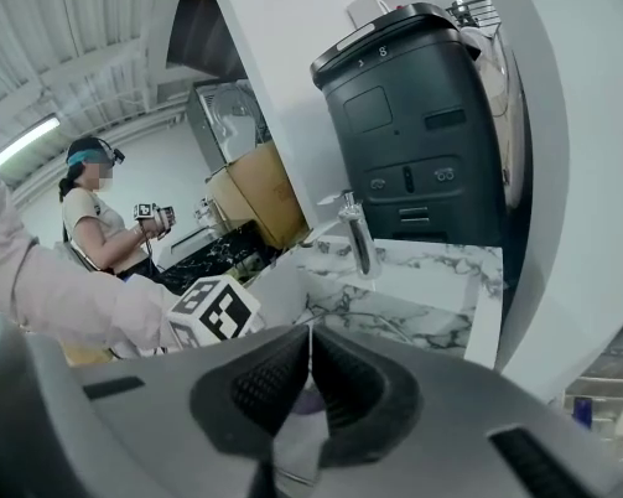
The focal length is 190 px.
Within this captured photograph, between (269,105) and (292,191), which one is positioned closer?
(269,105)

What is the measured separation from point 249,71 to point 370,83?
1.755ft

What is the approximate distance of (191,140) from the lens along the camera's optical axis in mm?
2609

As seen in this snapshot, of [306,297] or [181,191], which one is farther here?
[181,191]

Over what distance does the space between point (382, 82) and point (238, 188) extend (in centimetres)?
65.6

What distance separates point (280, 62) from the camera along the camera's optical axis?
1.917ft

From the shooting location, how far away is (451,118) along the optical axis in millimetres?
366

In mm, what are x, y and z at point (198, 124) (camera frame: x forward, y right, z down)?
(1289, -1004, -1083)

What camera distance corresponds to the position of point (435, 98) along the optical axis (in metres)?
0.36

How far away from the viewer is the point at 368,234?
31.8cm

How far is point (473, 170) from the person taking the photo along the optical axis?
0.41 meters

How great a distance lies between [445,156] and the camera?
43.6 cm

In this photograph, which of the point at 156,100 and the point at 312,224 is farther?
the point at 156,100

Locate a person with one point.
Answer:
(98,213)

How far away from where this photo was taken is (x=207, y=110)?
1142 millimetres

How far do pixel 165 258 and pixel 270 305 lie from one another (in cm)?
77.5

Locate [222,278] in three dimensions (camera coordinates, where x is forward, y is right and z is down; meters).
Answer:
(0.193, -0.097, 0.033)

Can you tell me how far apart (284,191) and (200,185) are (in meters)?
2.80
